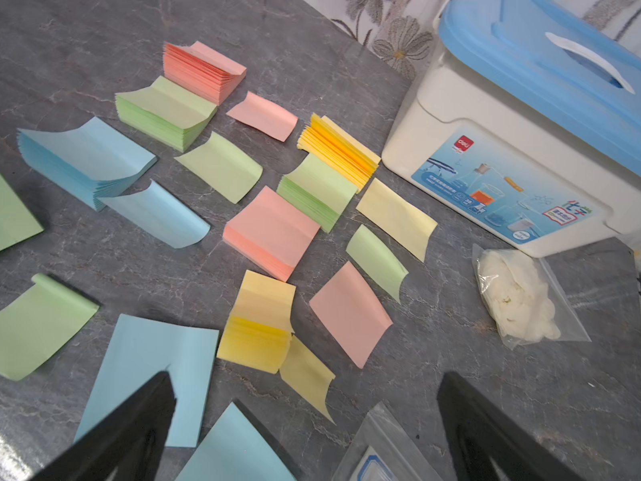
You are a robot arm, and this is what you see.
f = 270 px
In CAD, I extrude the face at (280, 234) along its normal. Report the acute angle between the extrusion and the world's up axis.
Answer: roughly 21 degrees
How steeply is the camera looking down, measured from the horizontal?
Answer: roughly 57 degrees
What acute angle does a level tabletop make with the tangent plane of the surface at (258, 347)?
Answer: roughly 41 degrees
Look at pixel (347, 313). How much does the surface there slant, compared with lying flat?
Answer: roughly 3 degrees
